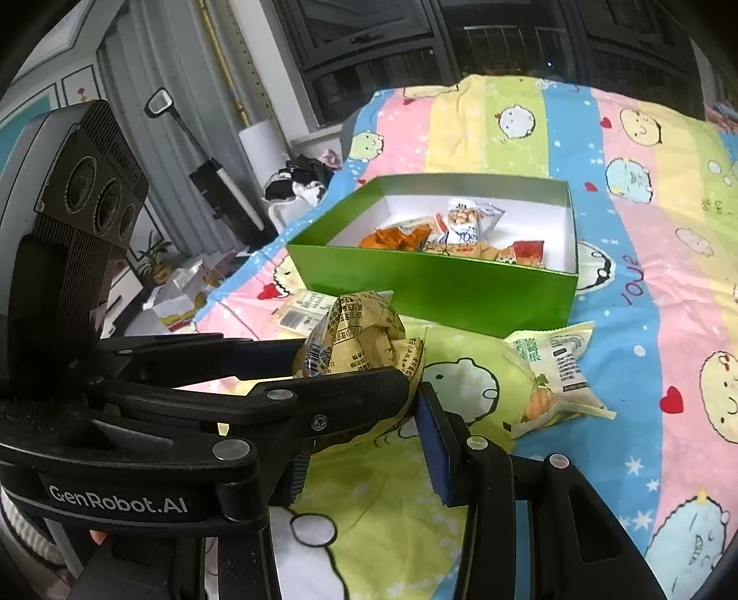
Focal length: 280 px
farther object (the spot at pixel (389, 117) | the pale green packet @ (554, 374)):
spot at pixel (389, 117)
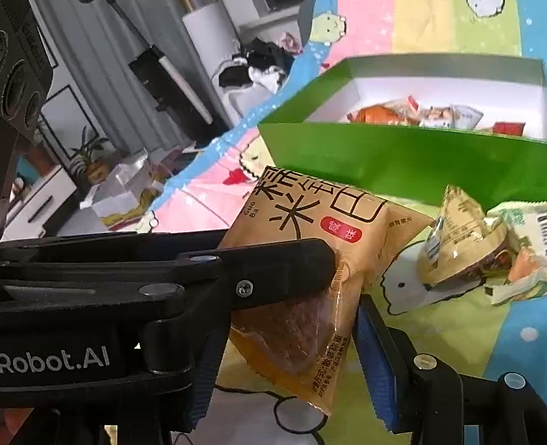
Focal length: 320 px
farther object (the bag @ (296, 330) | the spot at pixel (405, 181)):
spot at pixel (405, 181)
